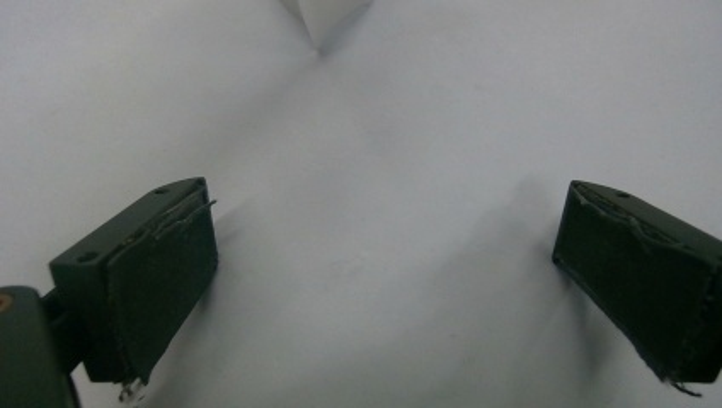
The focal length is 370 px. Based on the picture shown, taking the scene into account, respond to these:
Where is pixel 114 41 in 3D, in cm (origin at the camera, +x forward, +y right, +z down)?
(12.6, -8.4, -5.6)

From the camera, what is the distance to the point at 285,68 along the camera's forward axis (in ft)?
0.41

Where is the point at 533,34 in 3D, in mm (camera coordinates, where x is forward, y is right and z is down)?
(135, 64, -62)

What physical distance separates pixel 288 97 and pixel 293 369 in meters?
0.08

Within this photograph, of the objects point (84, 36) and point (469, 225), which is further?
point (84, 36)

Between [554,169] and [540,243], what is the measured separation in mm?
26

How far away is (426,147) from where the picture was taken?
0.370 feet

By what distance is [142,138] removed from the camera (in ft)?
0.36

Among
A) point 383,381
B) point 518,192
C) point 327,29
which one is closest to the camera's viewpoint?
point 383,381

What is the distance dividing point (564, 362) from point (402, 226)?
0.05 m

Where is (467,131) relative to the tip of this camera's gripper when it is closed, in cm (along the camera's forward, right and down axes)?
(0.3, 2.3, -2.9)

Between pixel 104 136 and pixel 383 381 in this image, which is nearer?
pixel 383 381

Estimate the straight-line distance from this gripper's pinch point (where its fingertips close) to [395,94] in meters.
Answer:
0.04

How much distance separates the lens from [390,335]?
9.0 cm

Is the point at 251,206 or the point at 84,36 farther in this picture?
the point at 84,36

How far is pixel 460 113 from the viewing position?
0.389ft

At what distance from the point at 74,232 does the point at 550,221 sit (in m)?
0.13

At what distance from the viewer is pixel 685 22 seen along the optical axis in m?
0.14

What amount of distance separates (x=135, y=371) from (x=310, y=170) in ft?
0.21

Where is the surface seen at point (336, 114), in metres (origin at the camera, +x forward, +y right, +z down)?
(0.117, -0.007, -0.028)

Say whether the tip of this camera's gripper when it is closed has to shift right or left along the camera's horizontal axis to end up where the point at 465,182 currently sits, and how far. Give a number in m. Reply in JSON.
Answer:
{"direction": "right", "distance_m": 0.021}

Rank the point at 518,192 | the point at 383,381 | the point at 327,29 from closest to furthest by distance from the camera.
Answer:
1. the point at 383,381
2. the point at 518,192
3. the point at 327,29

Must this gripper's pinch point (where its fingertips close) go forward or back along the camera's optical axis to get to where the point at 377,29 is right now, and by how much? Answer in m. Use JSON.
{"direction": "forward", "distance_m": 0.020}

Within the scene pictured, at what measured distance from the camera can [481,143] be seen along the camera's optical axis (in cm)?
11.4

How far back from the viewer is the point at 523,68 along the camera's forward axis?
0.419 ft

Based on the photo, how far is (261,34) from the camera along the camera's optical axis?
129mm
